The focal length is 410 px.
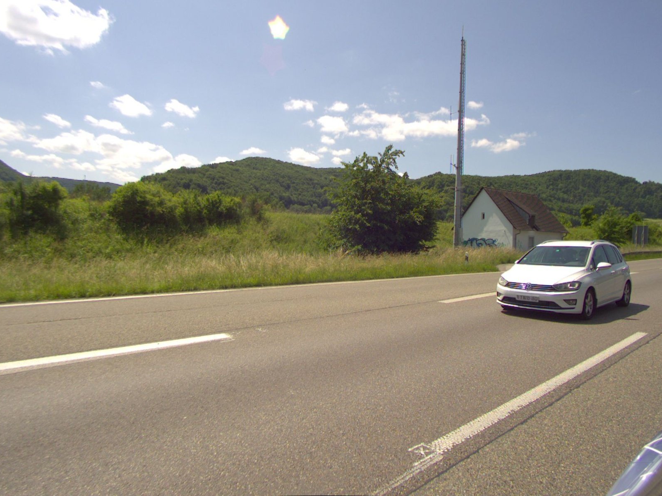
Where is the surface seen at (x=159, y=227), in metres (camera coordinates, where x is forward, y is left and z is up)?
(26.93, 11.26, 1.28)

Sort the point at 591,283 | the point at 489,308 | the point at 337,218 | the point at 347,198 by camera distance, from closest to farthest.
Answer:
the point at 591,283, the point at 489,308, the point at 337,218, the point at 347,198

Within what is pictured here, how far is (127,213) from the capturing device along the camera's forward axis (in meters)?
26.4

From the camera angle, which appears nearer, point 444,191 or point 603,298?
point 603,298

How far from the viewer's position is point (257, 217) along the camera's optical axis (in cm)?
3423

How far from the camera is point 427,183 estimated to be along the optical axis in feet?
110

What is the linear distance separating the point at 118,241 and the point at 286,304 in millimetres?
18908

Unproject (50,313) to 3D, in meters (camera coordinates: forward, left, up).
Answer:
(8.46, 5.79, -1.31)

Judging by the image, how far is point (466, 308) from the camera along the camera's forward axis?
915 centimetres

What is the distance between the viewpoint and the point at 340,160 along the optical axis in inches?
1208

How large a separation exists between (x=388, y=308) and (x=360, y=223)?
19.6 metres

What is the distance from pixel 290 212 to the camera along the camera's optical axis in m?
37.2

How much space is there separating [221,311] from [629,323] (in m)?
7.86

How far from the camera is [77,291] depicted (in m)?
11.2

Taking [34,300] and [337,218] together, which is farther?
[337,218]

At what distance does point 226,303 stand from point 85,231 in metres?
18.6

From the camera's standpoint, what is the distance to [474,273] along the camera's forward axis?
19378 millimetres

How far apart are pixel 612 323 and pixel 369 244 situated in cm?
2118

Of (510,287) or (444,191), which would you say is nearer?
(510,287)

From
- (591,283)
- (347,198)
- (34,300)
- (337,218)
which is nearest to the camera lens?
(591,283)

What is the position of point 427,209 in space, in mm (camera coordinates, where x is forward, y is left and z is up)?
(33227, -7780, 3008)

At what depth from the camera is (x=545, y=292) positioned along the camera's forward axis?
812 centimetres

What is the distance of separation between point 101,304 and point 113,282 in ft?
7.39
